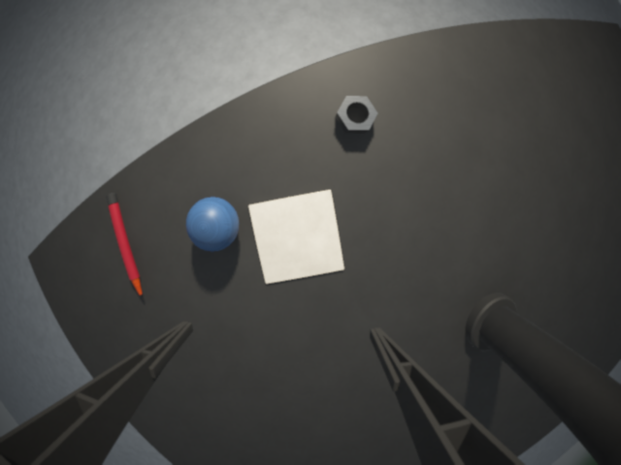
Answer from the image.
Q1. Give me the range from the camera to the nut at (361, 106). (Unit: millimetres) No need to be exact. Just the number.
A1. 274

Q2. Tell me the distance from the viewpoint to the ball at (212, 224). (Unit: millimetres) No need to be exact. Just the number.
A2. 246

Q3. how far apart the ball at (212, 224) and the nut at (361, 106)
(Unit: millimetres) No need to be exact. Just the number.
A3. 201

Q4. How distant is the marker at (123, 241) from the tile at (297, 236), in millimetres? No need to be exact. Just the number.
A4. 222

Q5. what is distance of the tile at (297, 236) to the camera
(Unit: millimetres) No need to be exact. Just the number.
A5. 303

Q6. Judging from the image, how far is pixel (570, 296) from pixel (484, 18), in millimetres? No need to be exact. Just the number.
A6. 1417

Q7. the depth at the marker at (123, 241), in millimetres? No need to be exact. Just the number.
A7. 288

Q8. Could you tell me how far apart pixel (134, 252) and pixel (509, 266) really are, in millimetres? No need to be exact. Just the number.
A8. 523

